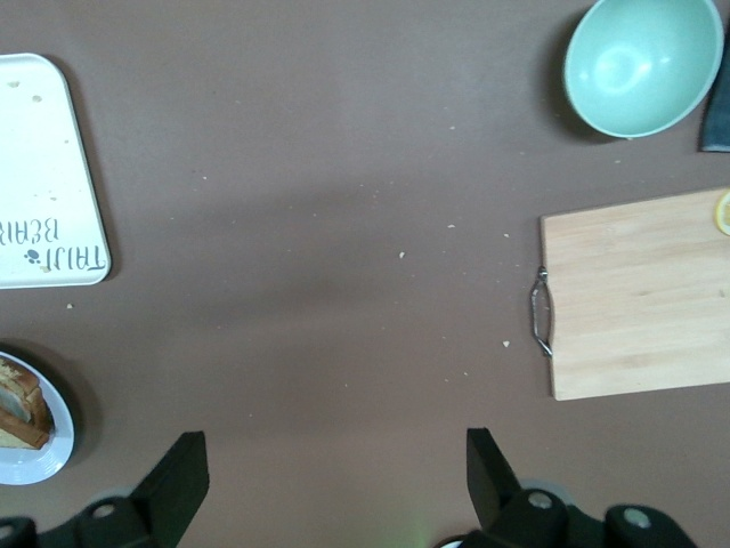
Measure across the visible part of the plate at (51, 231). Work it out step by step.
Physical size ~ 26.4 cm
Edge pixels: (55, 66), (55, 285)
Size in pixels = 285 - 66 = 219 px
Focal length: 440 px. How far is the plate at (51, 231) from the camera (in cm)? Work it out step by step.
Depth = focal length * physical size / size in pixels = 440 * 26.4 / 219 = 53.0 cm
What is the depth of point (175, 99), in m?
0.489
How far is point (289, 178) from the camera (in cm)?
50.4
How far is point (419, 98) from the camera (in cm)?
46.8
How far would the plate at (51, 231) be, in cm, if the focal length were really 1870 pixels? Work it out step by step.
Depth = focal length * physical size / size in pixels = 1870 * 26.4 / 219 = 225.4 cm
